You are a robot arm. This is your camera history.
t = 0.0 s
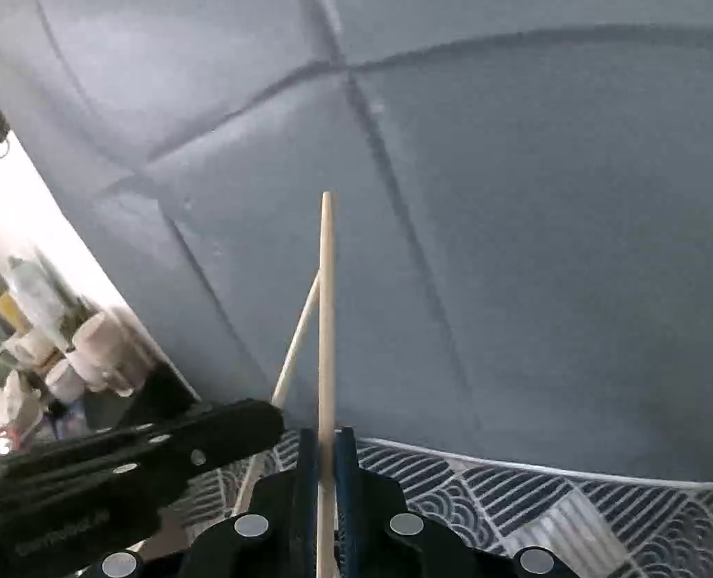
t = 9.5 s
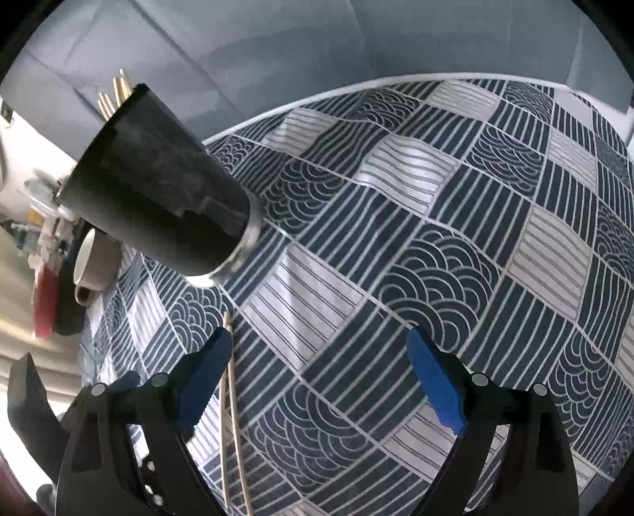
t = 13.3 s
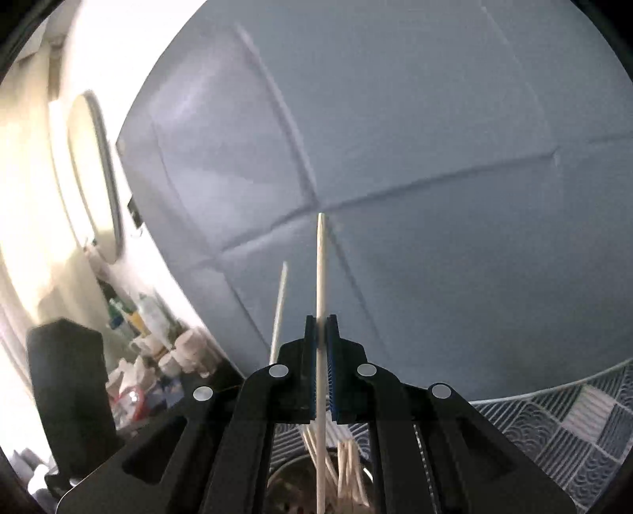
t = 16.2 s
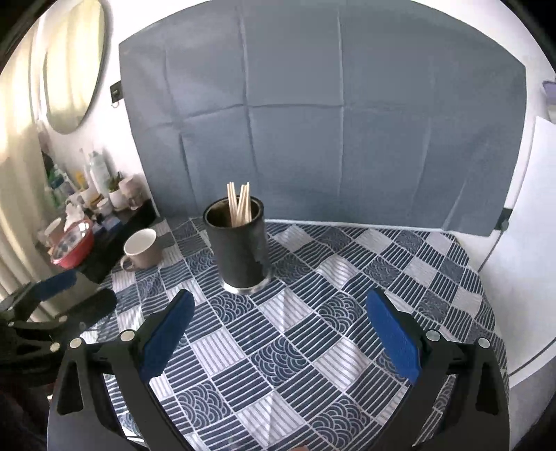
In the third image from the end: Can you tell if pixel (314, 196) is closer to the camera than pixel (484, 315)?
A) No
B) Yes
A
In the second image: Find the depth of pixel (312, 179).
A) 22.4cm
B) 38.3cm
A
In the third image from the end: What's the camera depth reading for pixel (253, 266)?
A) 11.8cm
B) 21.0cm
B
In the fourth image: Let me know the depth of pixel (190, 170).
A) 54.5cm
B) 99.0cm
A
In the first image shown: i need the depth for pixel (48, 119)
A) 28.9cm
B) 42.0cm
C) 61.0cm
A
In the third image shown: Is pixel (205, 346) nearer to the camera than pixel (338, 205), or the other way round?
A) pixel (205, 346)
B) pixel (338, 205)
B
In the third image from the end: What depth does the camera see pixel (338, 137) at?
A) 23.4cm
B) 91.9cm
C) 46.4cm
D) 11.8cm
A
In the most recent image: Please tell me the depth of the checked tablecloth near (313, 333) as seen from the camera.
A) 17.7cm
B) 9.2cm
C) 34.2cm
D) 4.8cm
C
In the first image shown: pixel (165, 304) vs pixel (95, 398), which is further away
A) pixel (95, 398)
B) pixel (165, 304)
A
